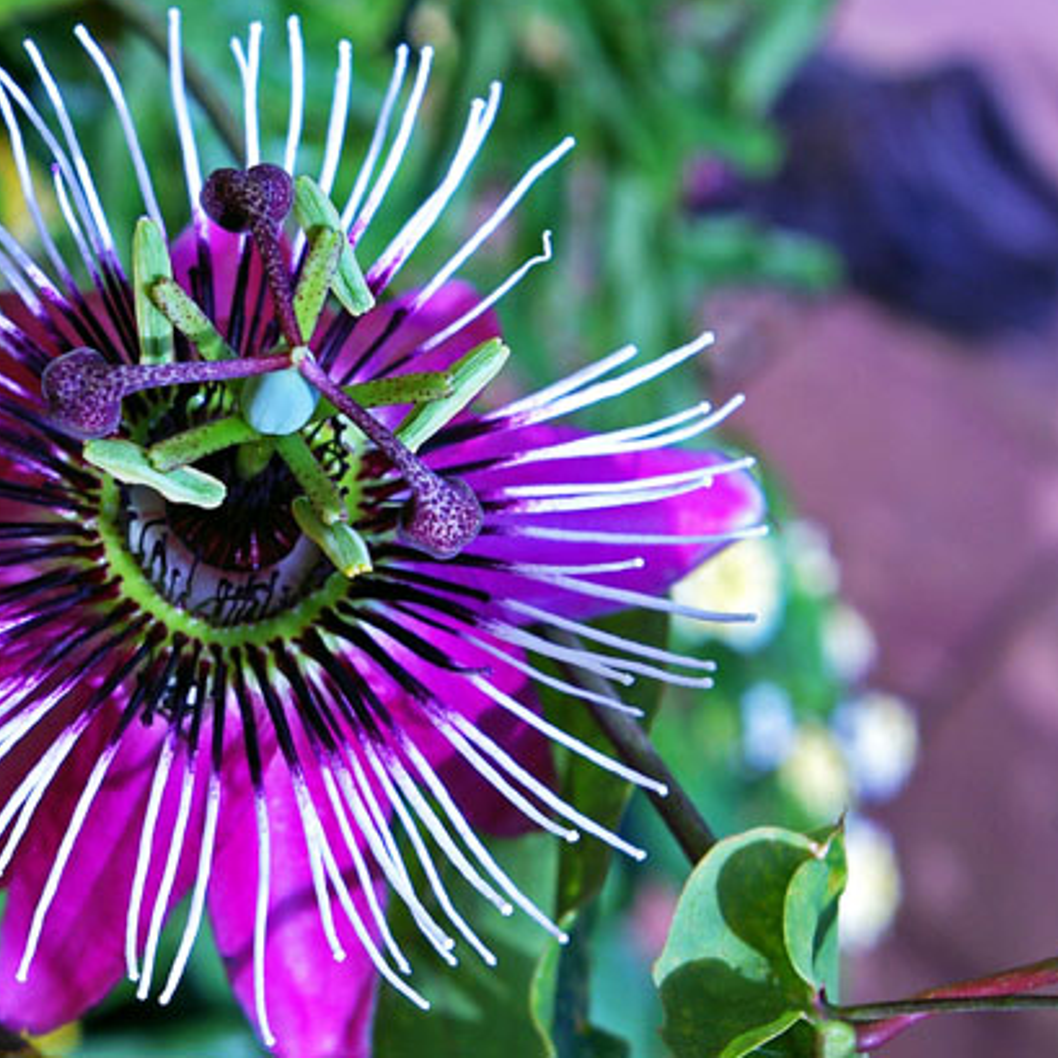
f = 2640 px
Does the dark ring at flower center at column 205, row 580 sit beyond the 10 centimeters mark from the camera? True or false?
True.
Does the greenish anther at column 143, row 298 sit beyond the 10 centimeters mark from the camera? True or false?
True.
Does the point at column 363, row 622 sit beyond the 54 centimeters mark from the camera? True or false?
False.
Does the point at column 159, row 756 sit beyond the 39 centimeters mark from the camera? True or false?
False.
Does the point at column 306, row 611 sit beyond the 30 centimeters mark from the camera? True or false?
False.
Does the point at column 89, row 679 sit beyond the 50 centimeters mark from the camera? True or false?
False.
